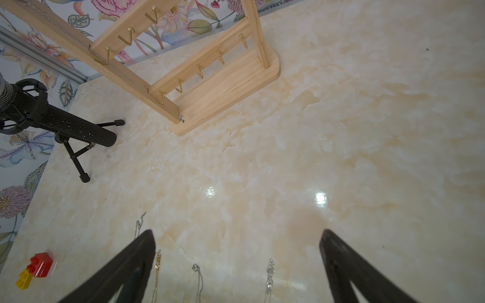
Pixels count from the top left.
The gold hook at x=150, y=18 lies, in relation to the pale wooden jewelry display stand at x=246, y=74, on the left side of it in the image.
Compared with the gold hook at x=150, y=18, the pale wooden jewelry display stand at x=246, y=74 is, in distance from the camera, farther.
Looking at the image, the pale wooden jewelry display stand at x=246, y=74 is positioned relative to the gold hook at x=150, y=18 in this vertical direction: down.
